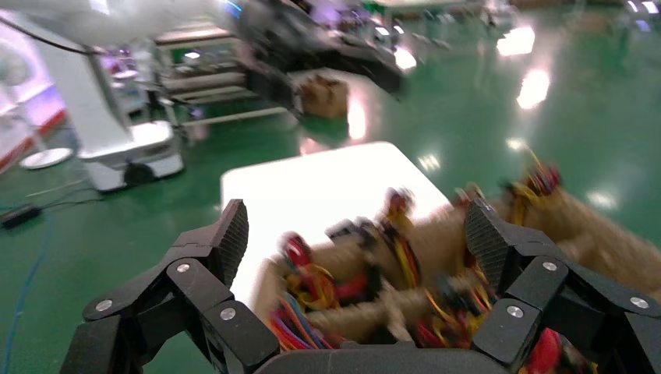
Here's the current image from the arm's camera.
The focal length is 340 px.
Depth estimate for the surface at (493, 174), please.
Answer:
2.15 meters
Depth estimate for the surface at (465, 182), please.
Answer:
2.10 meters
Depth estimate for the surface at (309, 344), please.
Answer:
0.29 meters
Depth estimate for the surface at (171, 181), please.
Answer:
2.19 meters
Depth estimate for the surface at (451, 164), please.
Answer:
2.27 meters
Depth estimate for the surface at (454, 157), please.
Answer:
2.36 meters
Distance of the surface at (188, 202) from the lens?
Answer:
2.00 meters
